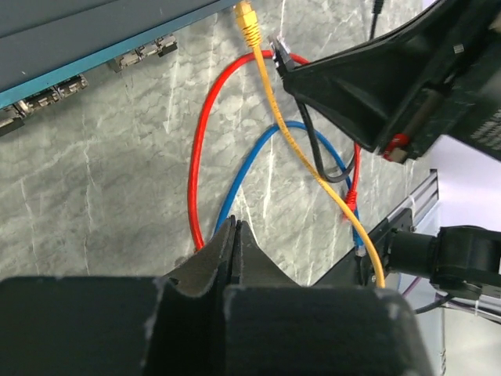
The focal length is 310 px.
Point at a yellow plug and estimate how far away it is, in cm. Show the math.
Location: (246, 16)
Edges: (240, 28), (257, 20)
Span in the image = sqrt((257 - 240)^2 + (28 - 20)^2) = 19 px
True span ≈ 1.4 cm
Distance = focal length * true span / span in the image = 310 * 1.4 / 19 = 22.8 cm
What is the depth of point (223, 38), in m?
0.238
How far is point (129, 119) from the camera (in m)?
0.189
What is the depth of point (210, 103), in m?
0.228
